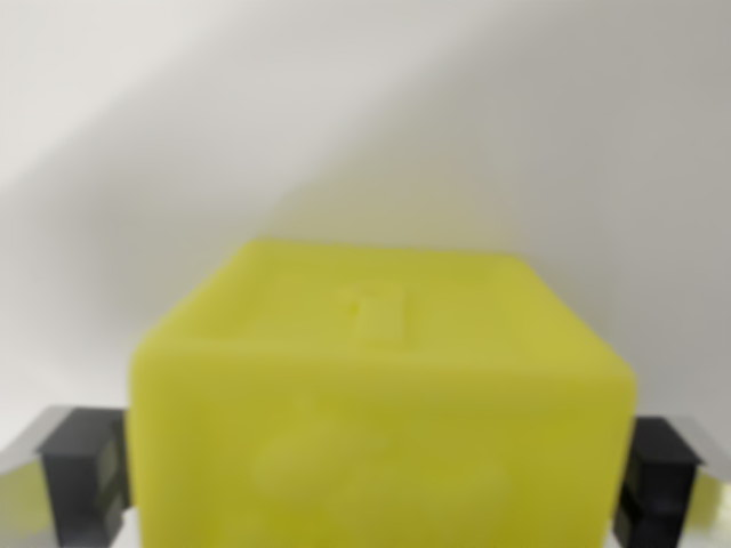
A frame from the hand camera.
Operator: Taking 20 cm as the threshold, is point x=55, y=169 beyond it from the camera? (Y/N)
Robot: N.
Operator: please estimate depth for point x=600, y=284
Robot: Around 11.0 cm.
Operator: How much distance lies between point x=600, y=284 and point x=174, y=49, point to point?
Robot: Around 8.7 cm.
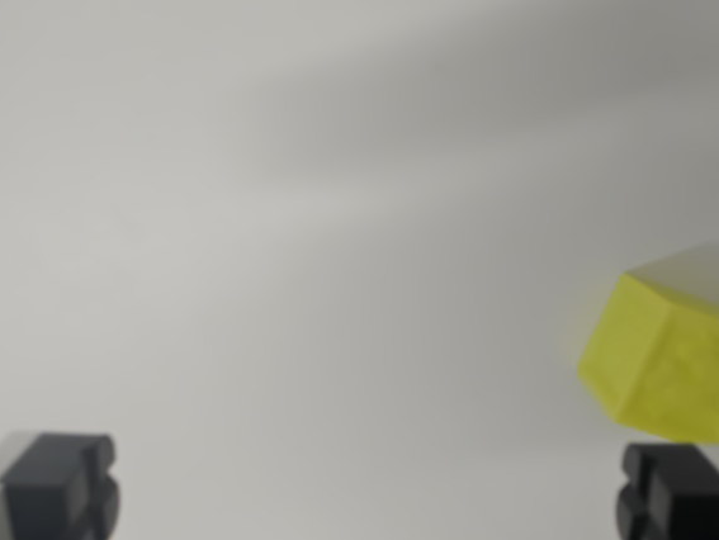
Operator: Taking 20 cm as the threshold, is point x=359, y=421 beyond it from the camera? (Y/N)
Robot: Y.
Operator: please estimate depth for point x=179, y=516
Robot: Around 34.2 cm.
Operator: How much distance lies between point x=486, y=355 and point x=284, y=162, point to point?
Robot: Around 13.4 cm.
